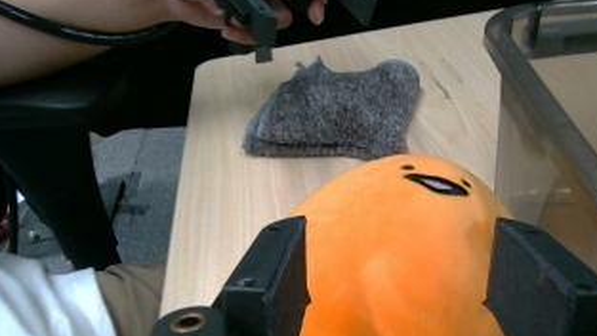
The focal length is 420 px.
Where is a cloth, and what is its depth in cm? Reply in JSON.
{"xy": [334, 113], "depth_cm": 34.4}
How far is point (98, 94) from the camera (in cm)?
37.9
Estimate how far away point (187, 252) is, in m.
0.30
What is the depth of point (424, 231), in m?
0.15
